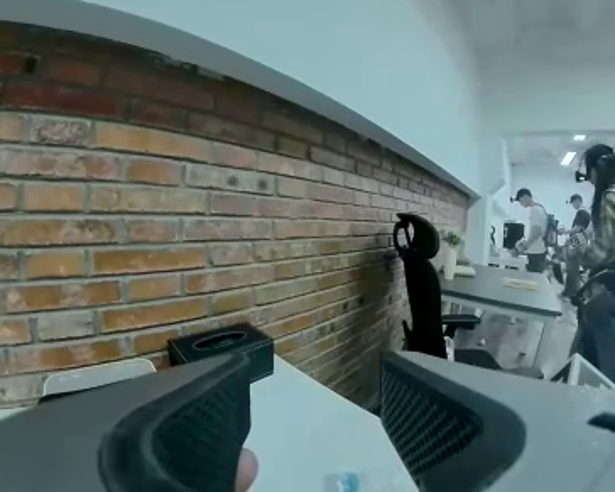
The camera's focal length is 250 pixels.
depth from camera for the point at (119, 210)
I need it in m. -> about 0.405 metres
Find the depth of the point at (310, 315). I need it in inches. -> about 31.6 inches
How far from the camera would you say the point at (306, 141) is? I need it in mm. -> about 705 millimetres
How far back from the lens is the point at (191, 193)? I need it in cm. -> about 50.0 centimetres
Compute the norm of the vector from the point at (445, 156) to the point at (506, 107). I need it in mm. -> about 1707 millimetres
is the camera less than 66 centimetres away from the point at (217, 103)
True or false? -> true
